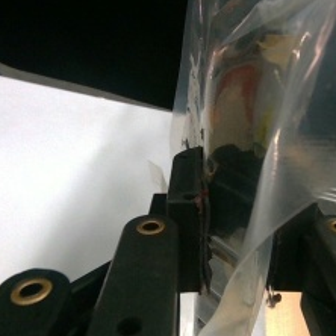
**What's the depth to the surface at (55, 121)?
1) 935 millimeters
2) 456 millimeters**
2)

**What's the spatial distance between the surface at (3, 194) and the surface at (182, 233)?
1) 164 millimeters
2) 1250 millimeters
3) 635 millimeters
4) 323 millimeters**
4)

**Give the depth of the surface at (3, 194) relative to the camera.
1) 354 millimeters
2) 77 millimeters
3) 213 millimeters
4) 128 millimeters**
1)

